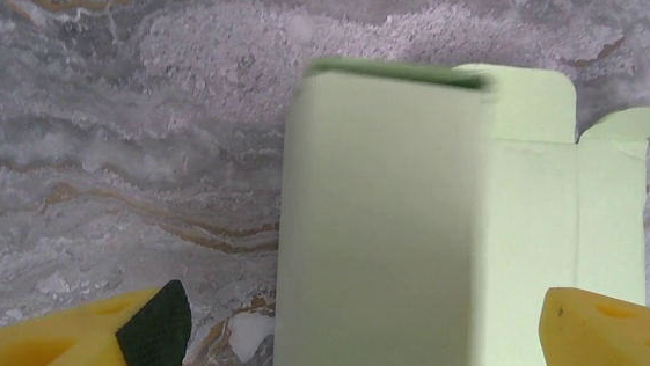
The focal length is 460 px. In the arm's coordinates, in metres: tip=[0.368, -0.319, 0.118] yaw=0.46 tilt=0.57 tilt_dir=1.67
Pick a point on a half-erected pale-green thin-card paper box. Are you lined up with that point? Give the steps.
Half-erected pale-green thin-card paper box: at (563, 204)
Going straight down, the gripper lands at: (308, 245)
Error right in the picture ≈ 0.123 m
Error up in the picture ≈ 0.015 m
Picture right, in the arm's axes = (cos(yaw), sin(yaw)) = (cos(0.46), sin(0.46)) = (0.896, 0.444)
Picture up, in the arm's axes = (-sin(yaw), cos(yaw)) = (-0.444, 0.896)
Move = error right * picture right + error up * picture up = 0.123 * (0.896, 0.444) + 0.015 * (-0.444, 0.896) = (0.104, 0.068) m
Goal = tip + move = (0.368, -0.319) + (0.104, 0.068) = (0.472, -0.251) m
Distance to move = sqrt(0.104^2 + 0.068^2) = 0.124 m
Lined up (within 0.02 m)? 0.124 >= 0.02, so no
